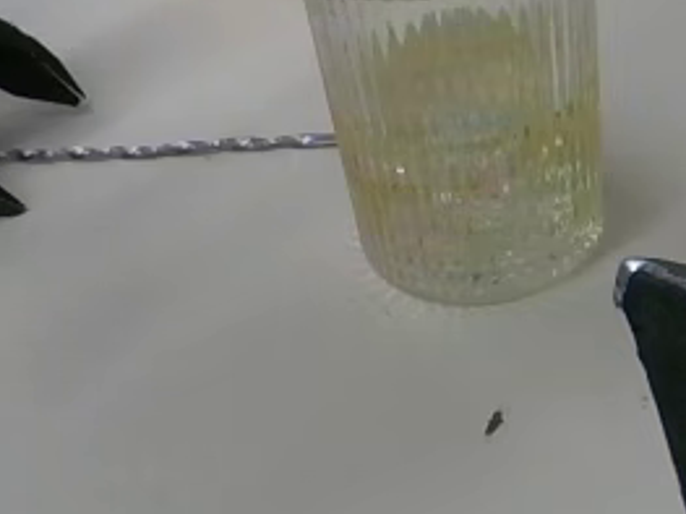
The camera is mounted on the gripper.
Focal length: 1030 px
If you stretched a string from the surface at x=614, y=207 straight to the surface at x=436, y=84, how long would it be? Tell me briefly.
8.9 cm
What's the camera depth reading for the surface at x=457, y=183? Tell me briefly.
About 25.6 cm.
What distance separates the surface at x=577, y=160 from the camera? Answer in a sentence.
It's 26.9 cm away.
